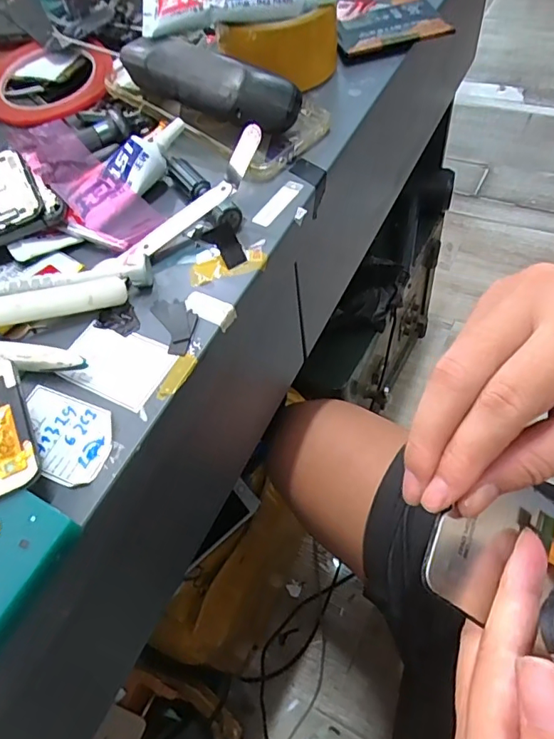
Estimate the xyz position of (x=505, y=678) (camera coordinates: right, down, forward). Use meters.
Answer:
(0.083, 0.113, 0.184)

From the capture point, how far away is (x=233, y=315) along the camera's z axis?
28.1 cm

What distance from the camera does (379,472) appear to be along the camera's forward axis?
17.41 inches

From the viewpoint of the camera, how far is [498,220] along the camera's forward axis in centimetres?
134.2

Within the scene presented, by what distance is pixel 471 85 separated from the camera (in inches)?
71.67

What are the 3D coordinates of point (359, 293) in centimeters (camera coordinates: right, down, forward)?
(11.9, -10.9, 72.7)

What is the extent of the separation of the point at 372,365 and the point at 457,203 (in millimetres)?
790

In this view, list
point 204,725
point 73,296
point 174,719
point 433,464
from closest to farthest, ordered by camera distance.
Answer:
point 433,464 < point 73,296 < point 204,725 < point 174,719

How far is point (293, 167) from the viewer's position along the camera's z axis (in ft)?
1.129

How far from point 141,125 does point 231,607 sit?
0.551 metres

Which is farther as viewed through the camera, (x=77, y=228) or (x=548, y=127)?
(x=548, y=127)

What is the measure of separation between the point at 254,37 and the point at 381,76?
0.108 meters

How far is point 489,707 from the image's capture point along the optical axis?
18.0cm

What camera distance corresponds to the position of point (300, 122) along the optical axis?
37.8 cm

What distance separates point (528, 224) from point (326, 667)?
1155 mm

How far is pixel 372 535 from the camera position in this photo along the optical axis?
43.0 centimetres

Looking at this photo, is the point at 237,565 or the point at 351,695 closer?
the point at 237,565

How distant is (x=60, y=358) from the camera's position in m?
0.255

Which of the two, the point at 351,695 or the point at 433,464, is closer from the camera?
the point at 433,464

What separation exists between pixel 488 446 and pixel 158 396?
154 millimetres

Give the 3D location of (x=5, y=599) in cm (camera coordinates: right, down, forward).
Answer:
(-10.1, 8.5, 18.8)

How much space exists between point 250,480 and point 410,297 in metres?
0.470

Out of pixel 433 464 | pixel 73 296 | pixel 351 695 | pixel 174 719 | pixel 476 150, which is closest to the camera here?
pixel 433 464
